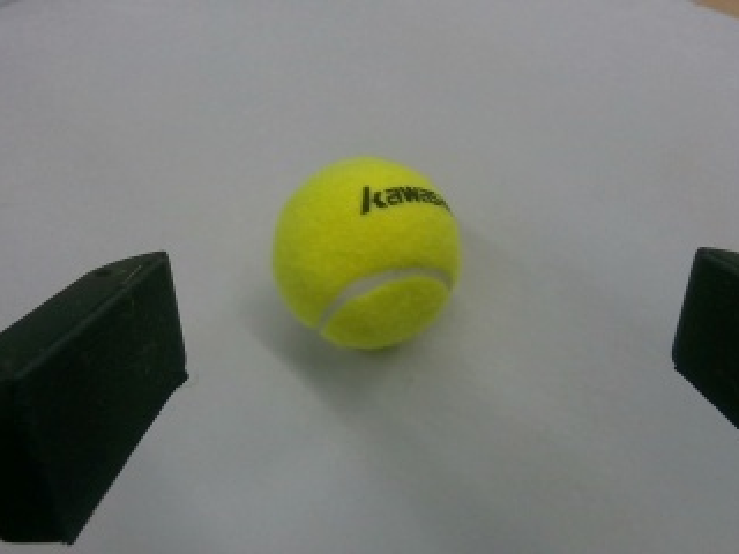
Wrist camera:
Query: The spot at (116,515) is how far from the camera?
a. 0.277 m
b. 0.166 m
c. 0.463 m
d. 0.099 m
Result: b
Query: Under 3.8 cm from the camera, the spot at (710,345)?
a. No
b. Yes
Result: a
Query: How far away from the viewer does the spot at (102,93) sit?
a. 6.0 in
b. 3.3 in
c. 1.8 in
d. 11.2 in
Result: d
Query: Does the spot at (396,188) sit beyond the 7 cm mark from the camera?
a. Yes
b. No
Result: a
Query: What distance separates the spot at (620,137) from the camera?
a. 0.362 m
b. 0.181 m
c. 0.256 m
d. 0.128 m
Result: c
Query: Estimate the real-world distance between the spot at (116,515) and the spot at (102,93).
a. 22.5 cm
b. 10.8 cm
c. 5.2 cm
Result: a
